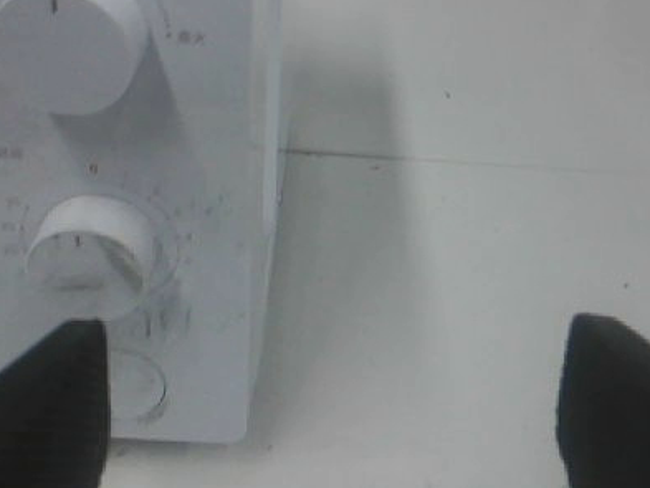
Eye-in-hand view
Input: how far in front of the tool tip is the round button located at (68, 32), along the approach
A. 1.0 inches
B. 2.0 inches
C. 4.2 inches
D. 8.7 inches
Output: C
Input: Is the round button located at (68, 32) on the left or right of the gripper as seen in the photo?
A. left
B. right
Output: A
